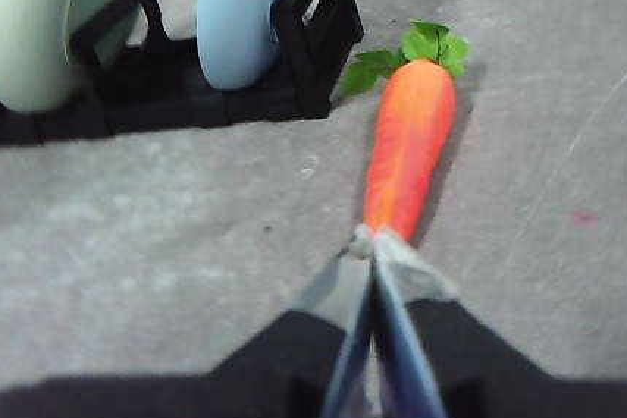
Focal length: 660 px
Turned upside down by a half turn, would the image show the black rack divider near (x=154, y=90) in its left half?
no
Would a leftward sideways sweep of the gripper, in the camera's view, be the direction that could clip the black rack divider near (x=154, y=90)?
yes
